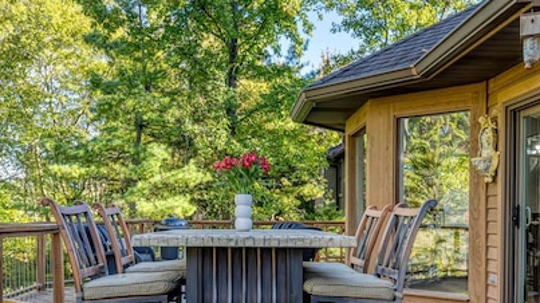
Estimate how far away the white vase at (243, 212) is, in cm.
270.0
